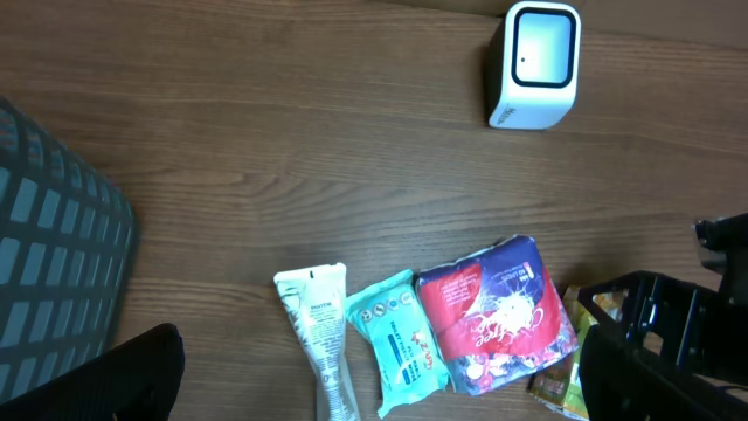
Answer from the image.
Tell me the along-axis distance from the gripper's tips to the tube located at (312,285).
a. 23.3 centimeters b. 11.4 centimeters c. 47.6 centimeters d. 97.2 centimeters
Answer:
a.
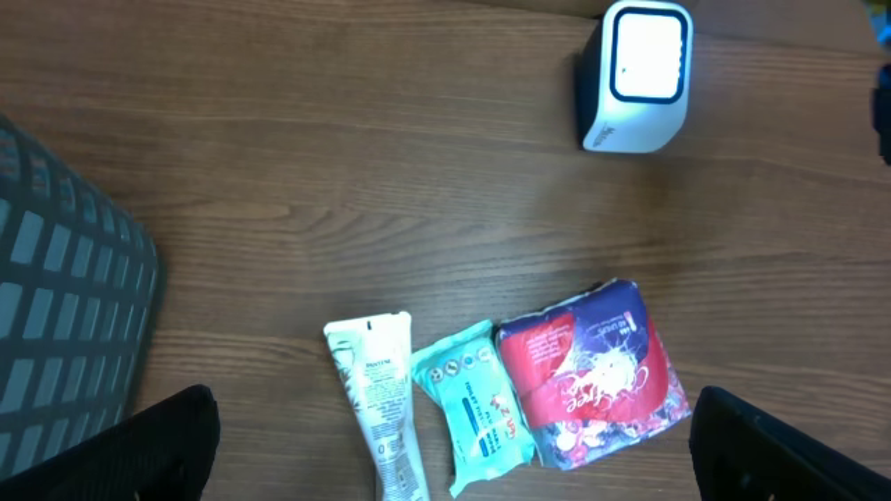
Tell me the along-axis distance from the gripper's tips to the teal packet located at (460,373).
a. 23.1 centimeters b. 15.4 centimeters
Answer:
a.
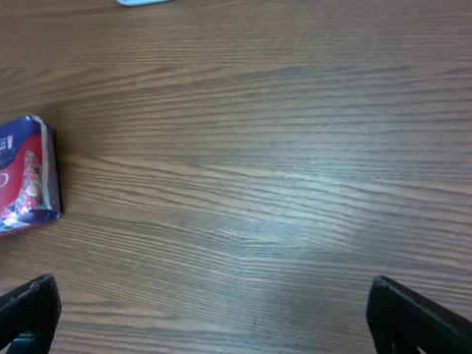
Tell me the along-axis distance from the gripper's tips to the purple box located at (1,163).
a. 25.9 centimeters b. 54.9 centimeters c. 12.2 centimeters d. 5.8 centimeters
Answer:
a.
